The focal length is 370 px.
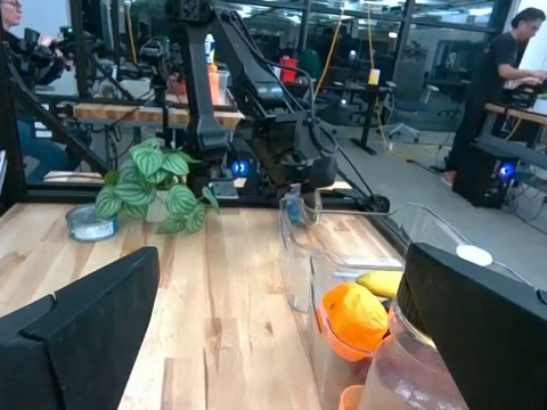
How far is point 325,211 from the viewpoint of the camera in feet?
2.836

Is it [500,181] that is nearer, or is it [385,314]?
[385,314]

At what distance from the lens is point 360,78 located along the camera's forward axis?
474.7 centimetres

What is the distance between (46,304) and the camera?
6.7 cm

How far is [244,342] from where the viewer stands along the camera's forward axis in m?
0.455

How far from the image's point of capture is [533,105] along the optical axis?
3252mm

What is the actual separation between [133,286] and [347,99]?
5.163m

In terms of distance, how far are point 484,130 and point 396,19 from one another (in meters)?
2.048

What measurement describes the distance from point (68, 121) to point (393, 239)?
1.596m

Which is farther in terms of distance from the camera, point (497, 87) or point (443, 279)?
point (497, 87)

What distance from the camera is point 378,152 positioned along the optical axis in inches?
188.49

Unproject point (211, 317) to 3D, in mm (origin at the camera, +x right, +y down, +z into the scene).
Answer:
(-83, 149, 489)

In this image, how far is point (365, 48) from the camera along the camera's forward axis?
4.715m

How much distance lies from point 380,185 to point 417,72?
218.7 cm

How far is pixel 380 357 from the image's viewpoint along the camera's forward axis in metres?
0.263

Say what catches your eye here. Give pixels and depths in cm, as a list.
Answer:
- plant (150, 181): 63.8 cm

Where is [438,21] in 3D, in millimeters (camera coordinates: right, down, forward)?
(2062, -2311, 4705)

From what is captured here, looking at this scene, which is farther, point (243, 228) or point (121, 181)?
point (243, 228)
